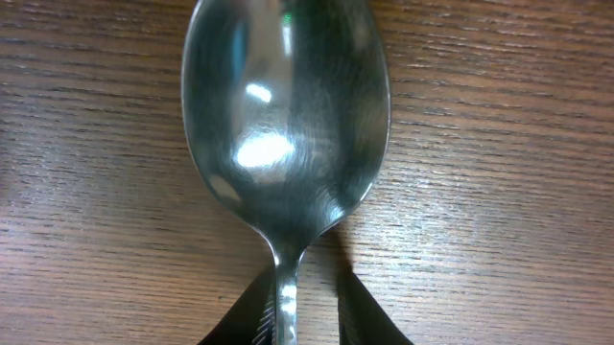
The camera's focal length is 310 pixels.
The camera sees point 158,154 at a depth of 78 mm.
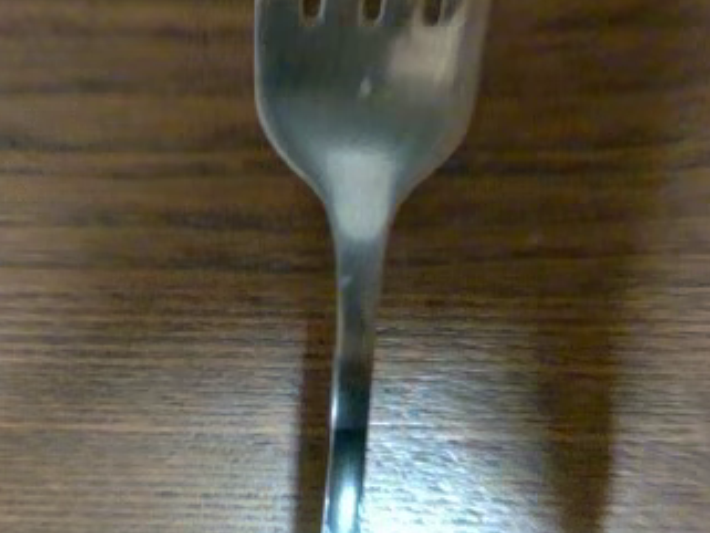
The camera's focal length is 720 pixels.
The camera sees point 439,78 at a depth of 82 mm.
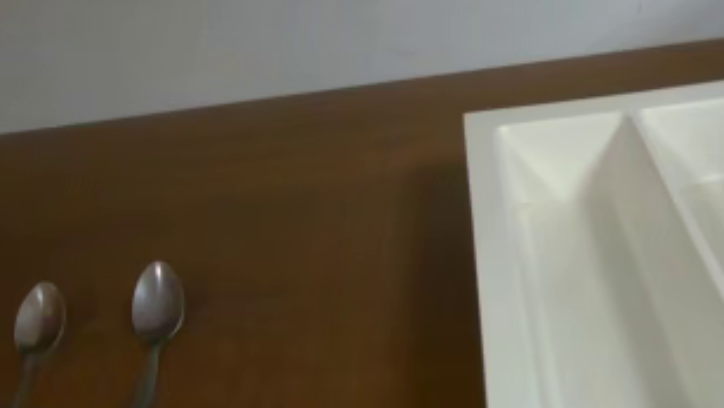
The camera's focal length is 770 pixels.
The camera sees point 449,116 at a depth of 558 mm.
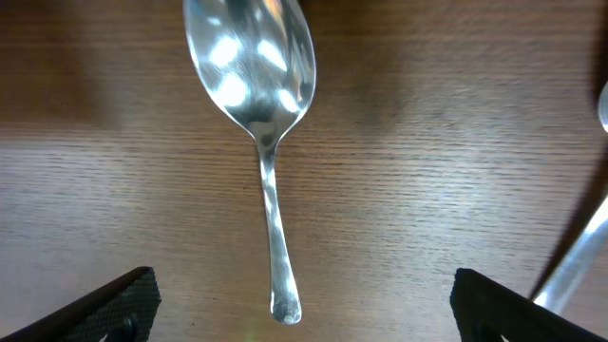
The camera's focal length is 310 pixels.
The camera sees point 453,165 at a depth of 125 mm.
